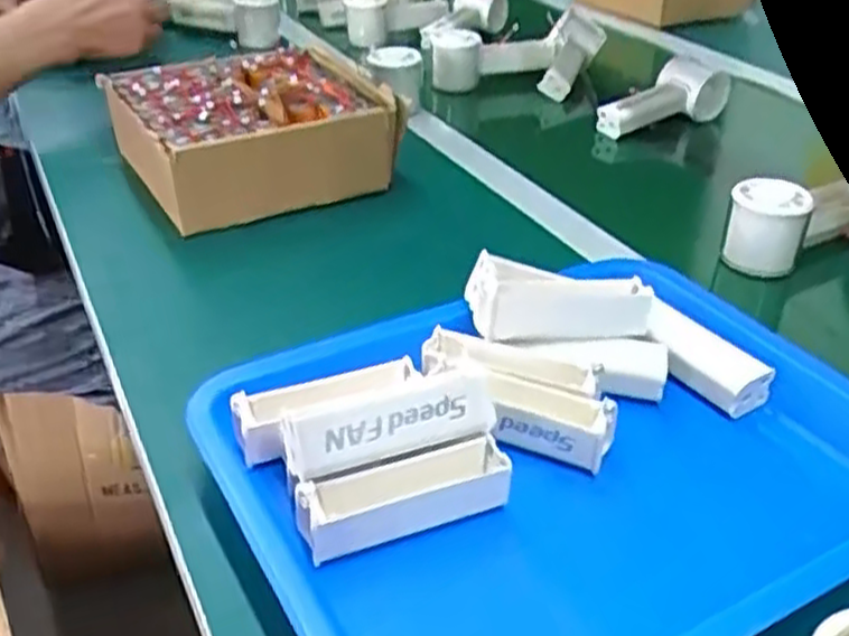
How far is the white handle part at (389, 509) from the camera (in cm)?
40.7
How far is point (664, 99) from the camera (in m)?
0.905
